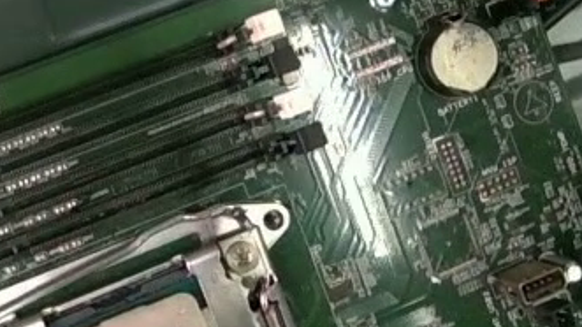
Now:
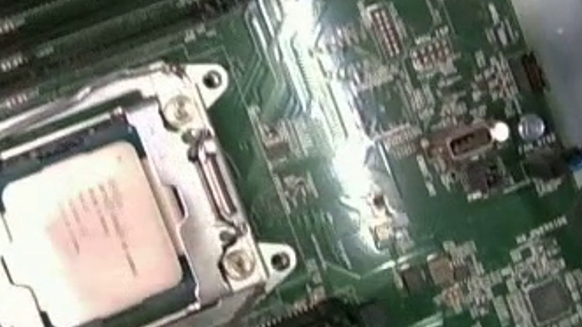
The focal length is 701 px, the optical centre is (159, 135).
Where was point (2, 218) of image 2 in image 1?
out of view
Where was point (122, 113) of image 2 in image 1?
[181, 260]
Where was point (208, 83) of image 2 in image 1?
[269, 223]
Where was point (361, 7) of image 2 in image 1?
[426, 138]
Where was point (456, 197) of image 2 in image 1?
out of view
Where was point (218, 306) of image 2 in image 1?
out of view
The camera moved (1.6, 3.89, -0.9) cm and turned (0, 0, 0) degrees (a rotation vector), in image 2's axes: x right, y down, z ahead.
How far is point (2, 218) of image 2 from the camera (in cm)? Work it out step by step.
Same point in image 1: out of view, so can't triangulate
Depth ≈ 18.8 cm
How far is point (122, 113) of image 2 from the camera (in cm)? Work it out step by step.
Same point in image 1: (181, 260)
Lens distortion: small
Without the rotation = (181, 260) rotated by (0, 0, 0) degrees = (181, 260)
Shift in y = 260 - 113 = 147 px
Pixels from centre = 260 - 135 = 125 px
Depth = (focal length × move down - pixels from centre × move ahead) / shift = (701 × 3.89 - 125 × (-0.9)) / 147 = (2726.89 - (-112.5)) / 147 = 2839.39 / 147 = 19.3 cm
